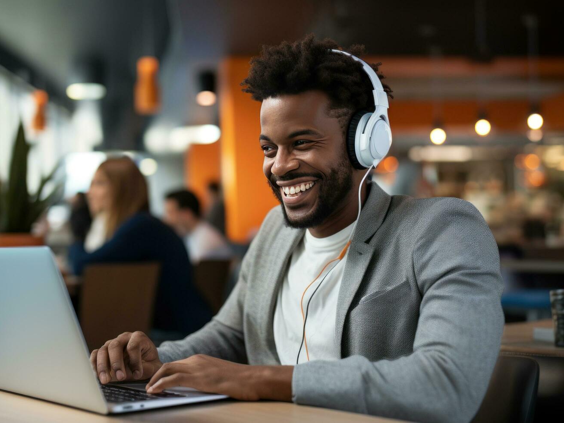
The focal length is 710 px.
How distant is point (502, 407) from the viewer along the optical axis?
1135mm

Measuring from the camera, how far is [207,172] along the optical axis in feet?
51.6

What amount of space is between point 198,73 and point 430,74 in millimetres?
3059

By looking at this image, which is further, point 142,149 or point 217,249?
point 142,149

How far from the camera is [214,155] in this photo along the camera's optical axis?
51.9ft

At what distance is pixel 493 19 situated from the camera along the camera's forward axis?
7.17 meters

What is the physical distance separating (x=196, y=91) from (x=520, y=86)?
16.1 ft

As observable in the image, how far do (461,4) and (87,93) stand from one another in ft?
18.7

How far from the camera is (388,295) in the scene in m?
1.20

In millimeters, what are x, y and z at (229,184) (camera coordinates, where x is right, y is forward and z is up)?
(-611, 8283, 313)

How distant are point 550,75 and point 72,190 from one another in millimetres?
9533

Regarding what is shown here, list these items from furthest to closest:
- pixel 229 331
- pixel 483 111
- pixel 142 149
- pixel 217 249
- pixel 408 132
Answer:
pixel 142 149
pixel 408 132
pixel 483 111
pixel 217 249
pixel 229 331

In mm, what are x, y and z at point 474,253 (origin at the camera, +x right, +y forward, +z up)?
(301, 1117, -66)

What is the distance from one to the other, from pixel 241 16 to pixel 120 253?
4011 millimetres

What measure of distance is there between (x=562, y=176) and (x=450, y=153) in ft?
6.42

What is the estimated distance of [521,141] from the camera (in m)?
10.8

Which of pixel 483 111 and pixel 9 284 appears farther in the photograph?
pixel 483 111

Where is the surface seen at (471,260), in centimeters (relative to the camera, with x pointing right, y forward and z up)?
(29, 110, -7)

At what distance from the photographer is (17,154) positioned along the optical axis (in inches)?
106

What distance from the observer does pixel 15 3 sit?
6.60m

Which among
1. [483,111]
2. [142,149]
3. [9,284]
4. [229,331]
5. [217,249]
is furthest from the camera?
[142,149]

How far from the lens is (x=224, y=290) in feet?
12.8

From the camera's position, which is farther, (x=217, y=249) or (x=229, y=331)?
(x=217, y=249)
